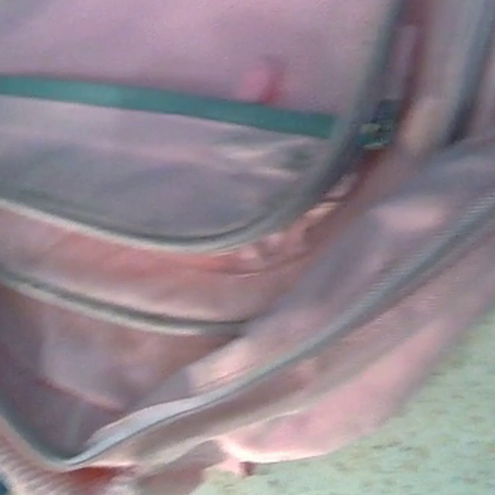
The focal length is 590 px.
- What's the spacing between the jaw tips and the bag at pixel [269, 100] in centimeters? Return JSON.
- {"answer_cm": 12.7}
